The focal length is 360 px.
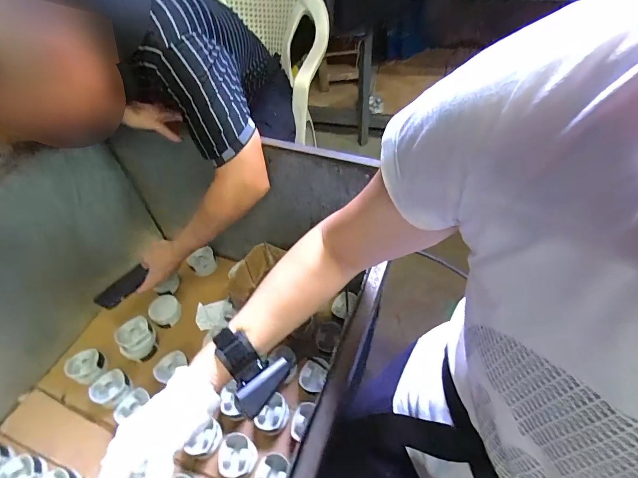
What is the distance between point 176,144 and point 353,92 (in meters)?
1.127

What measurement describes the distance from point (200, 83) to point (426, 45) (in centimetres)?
166.2

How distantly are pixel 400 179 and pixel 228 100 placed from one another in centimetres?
49.7

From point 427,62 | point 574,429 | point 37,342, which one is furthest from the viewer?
point 427,62

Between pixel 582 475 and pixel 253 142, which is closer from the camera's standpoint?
pixel 582 475

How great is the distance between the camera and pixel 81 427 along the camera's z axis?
2.622 feet

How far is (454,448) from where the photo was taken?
1.121 feet

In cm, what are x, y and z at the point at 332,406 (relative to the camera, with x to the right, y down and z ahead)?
(1.5, 18.3, 39.2)

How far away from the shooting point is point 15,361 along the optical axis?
83.2 centimetres

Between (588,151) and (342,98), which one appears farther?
(342,98)

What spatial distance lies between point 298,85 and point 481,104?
0.944m

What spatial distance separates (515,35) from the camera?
0.663 ft

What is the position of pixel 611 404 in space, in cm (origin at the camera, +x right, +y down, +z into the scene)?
(14.3, 8.1, 17.5)

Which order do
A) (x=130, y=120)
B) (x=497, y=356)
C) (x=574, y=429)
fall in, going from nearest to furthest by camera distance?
1. (x=574, y=429)
2. (x=497, y=356)
3. (x=130, y=120)

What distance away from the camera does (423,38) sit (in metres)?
1.815

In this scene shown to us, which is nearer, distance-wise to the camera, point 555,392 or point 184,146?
point 555,392

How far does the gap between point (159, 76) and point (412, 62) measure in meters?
1.518

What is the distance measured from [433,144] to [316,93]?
1.647 m

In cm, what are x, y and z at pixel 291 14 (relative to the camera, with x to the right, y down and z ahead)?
(-9.2, -75.0, 119.9)

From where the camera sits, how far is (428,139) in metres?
0.217

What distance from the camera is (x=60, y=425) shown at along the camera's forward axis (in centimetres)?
80.0

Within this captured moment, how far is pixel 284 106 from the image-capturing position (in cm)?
103.0

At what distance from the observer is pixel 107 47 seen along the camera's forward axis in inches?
23.06
